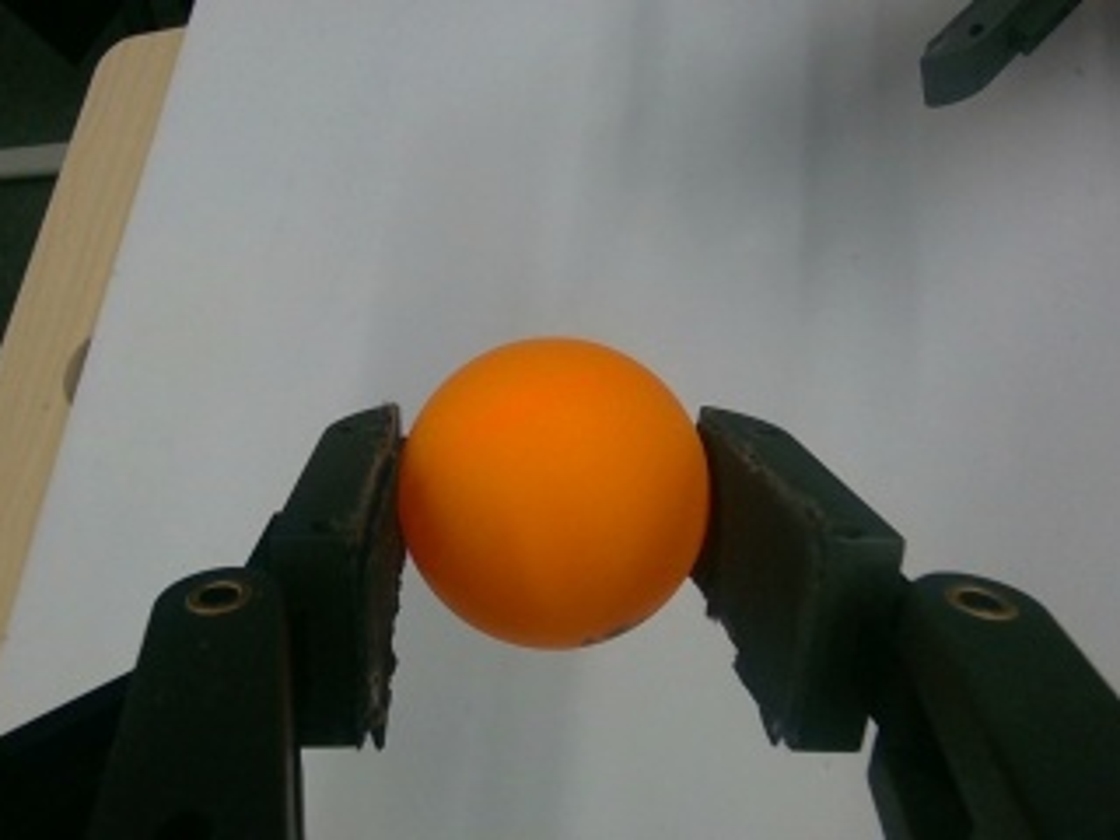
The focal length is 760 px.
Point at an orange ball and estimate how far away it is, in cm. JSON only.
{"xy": [551, 456], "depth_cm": 7.5}
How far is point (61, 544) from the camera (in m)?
0.38
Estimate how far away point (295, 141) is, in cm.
41.5
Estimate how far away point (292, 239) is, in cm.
39.5
